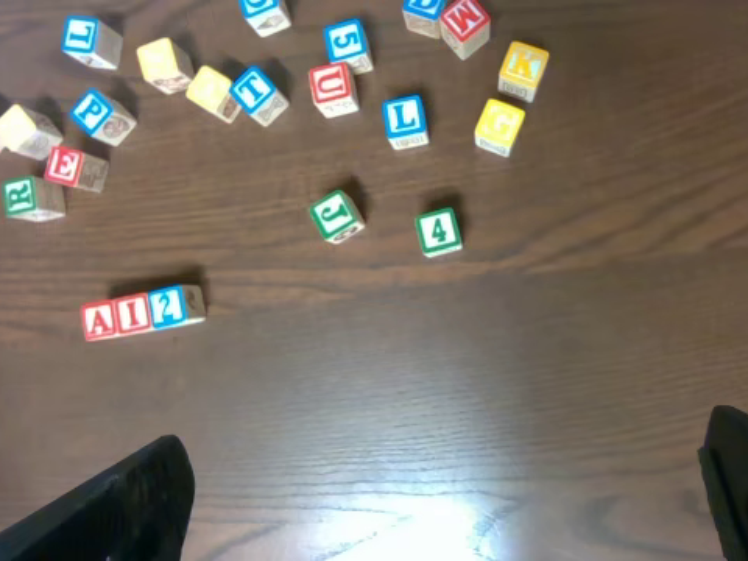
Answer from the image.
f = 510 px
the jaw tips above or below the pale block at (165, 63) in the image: Below.
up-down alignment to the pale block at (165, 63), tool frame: 2.4 inches up.
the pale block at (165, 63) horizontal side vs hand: Left.
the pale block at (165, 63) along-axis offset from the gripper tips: 14.7 inches.
